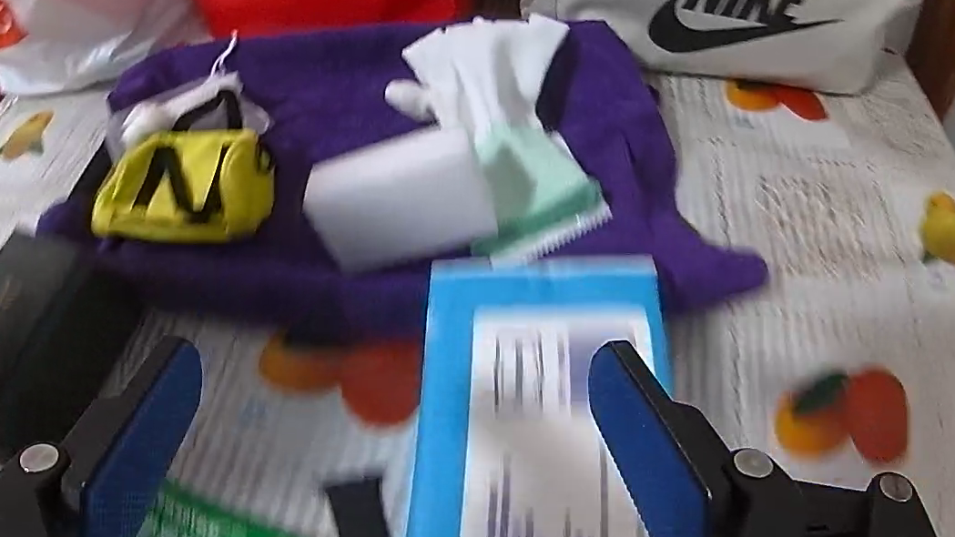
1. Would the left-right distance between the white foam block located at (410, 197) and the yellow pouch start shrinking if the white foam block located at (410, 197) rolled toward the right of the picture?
no
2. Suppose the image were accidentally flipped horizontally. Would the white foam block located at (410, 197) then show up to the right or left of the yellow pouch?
left
